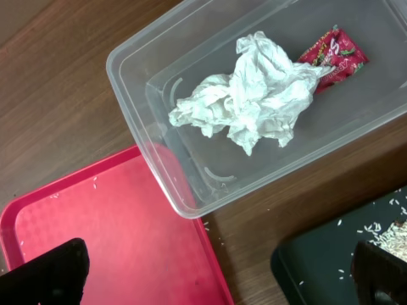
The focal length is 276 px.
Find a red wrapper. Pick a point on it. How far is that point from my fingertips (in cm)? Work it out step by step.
Where the fingertips would meet: at (218, 252), depth ~ 9.5 cm
Red wrapper: at (334, 55), depth ~ 30.7 cm
Ahead = object depth - fingertip depth = 30.7 - 9.5 = 21.2 cm
Right of the fingertips ~ 12.9 cm
Down from the fingertips ~ -14.3 cm
Total distance = sqrt(ahead**2 + right**2 + down**2) = sqrt(21.2**2 + 12.9**2 + (-14.3)**2) = 28.6 cm
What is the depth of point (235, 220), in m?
0.35
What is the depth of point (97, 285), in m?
0.38
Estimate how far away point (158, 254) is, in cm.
36.3
